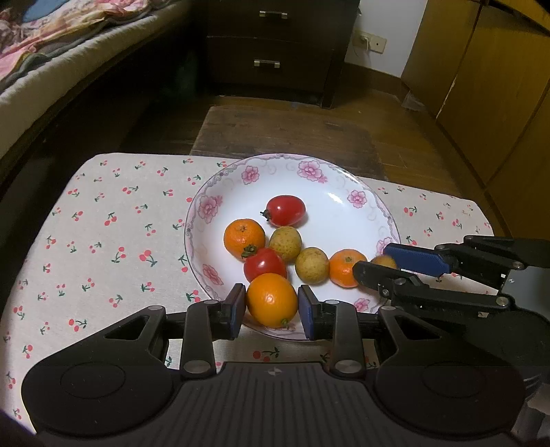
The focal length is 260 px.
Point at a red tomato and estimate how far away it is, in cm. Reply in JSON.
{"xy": [265, 264], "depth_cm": 17.7}
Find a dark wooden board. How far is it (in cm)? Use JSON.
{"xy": [285, 131], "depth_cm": 36.9}
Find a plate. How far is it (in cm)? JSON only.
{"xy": [330, 179], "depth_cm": 26.2}
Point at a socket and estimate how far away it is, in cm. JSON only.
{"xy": [370, 40], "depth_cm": 96.6}
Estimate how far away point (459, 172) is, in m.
0.760
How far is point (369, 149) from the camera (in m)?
0.368
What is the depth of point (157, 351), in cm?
7.2
